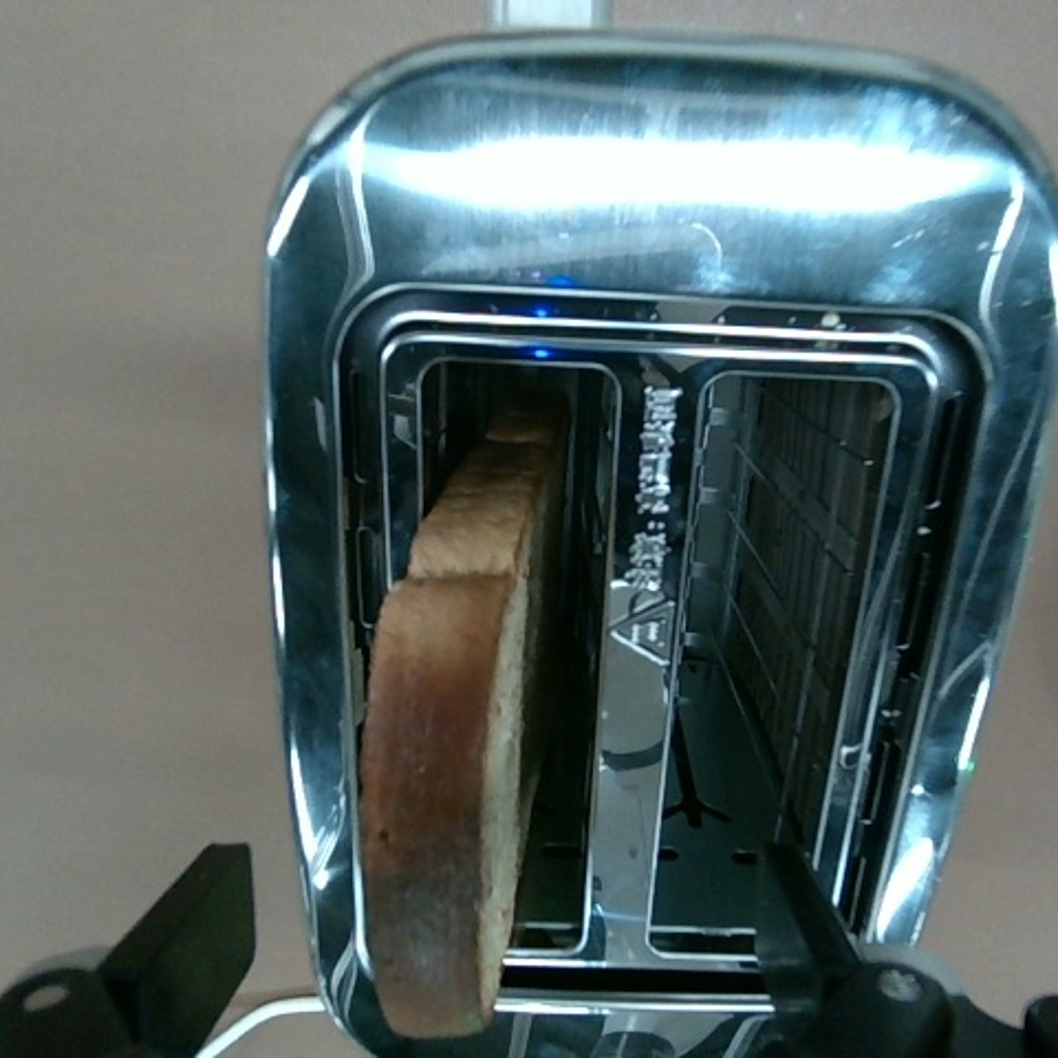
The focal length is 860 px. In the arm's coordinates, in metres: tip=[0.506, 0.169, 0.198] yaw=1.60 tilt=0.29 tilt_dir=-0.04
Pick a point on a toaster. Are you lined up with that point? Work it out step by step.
Toaster: at (779, 263)
Where the gripper would land: (508, 862)
Offset right in the picture ≈ 0.049 m
Offset up in the picture ≈ 0.108 m
Picture right, in the arm's axes = (cos(yaw), sin(yaw)) = (cos(1.60), sin(1.60)) = (-0.029, 1.000)
Picture up, in the arm's axes = (-sin(yaw), cos(yaw)) = (-1.000, -0.029)
Move = offset right · picture right + offset up · picture up = 0.049 · (-0.029, 1.000) + 0.108 · (-1.000, -0.029) = (-0.109, 0.046) m
New position = tip + move = (0.506, 0.169) + (-0.109, 0.046) = (0.397, 0.215) m
Distance to move = √((-0.109)² + 0.046²) = 0.118 m
Lined up (within 0.02 m)? 0.118 ≥ 0.02, so no
